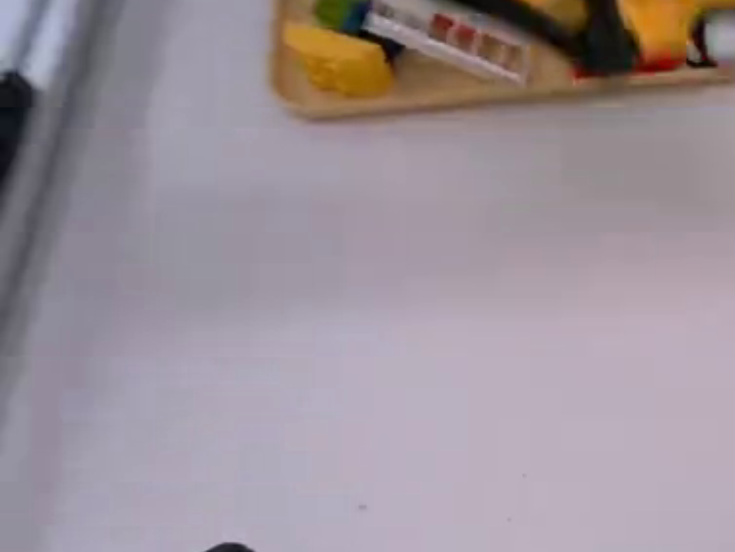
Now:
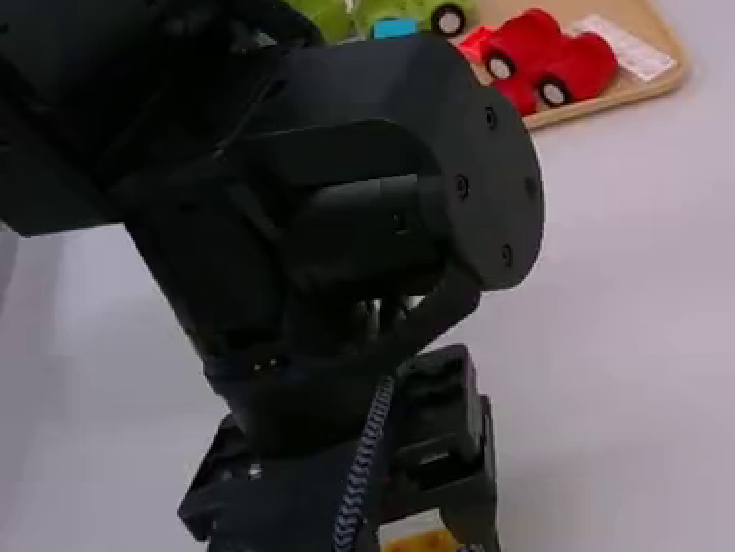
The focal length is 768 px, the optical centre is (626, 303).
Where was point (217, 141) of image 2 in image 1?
moved
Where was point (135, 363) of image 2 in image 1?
[211, 275]
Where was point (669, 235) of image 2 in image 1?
out of view
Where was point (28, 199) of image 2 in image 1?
moved
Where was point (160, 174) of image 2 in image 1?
moved
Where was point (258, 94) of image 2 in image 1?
moved
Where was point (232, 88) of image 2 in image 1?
moved
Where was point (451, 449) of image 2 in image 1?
moved
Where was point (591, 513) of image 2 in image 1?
out of view
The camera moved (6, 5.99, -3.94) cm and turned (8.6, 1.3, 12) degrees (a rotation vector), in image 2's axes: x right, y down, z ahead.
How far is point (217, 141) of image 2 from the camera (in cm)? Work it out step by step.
Same point in image 1: it moved, so can't triangulate
Depth ≈ 19.2 cm
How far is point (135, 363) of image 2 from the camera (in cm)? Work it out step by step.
Same point in image 1: (211, 275)
Lens distortion: small
With the camera's turn undone = (211, 275) rotated by (-8.6, -1.3, -12) degrees = (198, 482)
Shift in y = 482 - 363 = 119 px
Pixels from centre = 482 - 303 = 179 px
Depth = (focal length * move down - pixels from centre * move ahead) / shift = (768 * 5.99 - 179 * (-3.94)) / 119 = (4600.32 - (-705.26)) / 119 = 5305.58 / 119 = 44.6 cm
